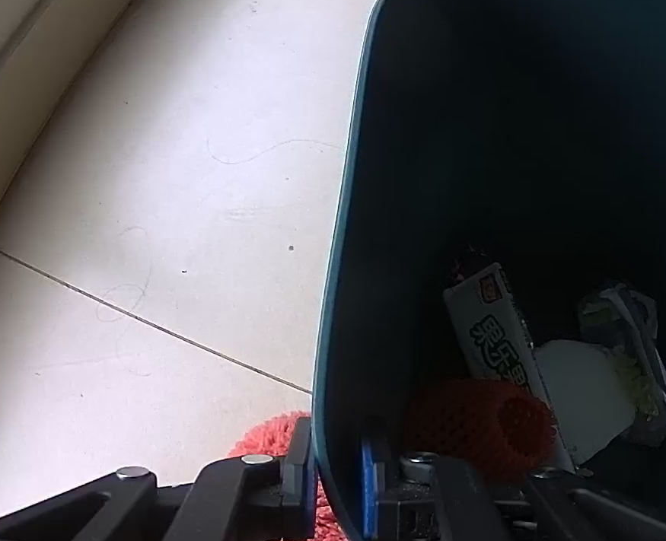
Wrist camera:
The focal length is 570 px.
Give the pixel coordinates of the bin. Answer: (610, 213)
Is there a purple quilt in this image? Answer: No
